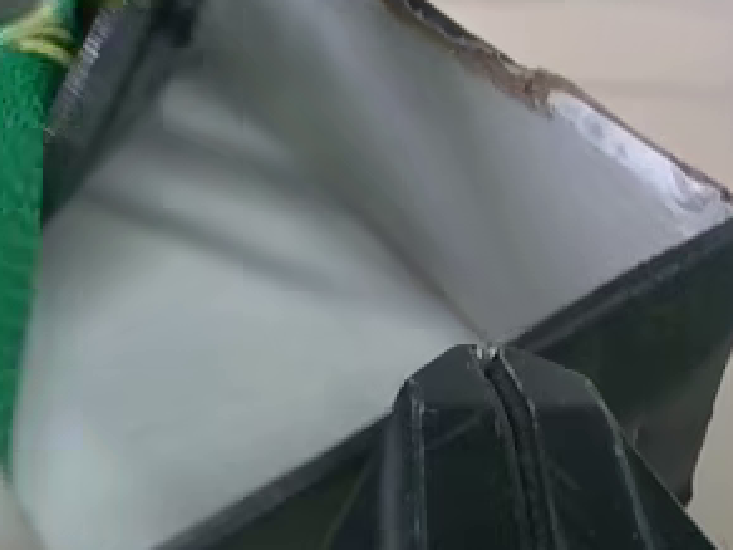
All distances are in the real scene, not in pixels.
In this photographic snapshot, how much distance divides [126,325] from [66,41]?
52 millimetres

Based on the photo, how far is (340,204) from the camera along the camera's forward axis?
204mm

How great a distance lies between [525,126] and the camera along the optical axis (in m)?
0.148

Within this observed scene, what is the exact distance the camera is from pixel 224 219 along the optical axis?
0.200 m

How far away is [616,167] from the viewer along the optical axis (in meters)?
0.128

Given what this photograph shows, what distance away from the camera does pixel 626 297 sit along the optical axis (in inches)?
4.24

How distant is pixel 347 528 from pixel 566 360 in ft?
0.133

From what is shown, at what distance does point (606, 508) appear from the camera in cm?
6.7

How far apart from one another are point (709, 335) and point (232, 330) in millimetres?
91

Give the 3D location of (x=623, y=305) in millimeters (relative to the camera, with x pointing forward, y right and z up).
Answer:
(108, 28, -3)

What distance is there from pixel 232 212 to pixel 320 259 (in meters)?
0.022

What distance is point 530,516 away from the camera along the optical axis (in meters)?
0.066

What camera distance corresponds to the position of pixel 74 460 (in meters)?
0.153

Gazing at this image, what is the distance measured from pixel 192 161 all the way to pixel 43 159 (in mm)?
54

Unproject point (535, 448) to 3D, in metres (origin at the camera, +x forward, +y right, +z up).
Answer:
(0.072, 0.013, -0.013)

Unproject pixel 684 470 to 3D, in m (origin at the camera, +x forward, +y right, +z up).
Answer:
(0.134, 0.044, -0.027)

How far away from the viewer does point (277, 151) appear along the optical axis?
214 mm

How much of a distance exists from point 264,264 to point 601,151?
80 mm
